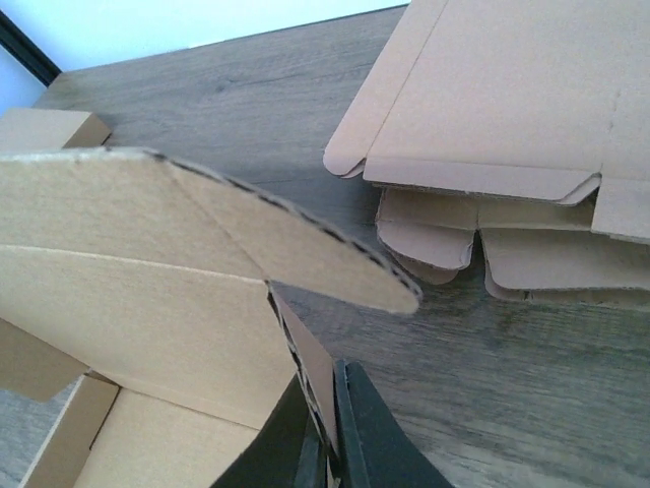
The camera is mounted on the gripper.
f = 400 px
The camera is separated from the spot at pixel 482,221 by 23.0 cm.
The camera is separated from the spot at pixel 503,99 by 24.2 cm.
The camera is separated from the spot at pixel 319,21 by 47.1 cm.
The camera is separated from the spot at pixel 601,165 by 19.1 cm.
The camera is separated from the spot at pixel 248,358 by 11.6 cm.
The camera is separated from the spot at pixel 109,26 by 56.6 cm.
